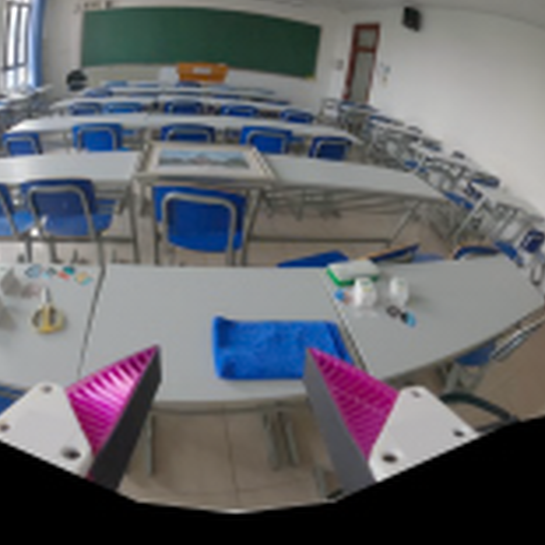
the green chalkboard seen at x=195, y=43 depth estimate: 5.226 m
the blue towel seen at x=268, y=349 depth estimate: 0.650 m
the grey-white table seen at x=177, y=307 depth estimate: 0.701 m
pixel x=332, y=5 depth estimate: 4.984 m
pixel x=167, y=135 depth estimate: 1.791 m
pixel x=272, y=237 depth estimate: 2.171 m
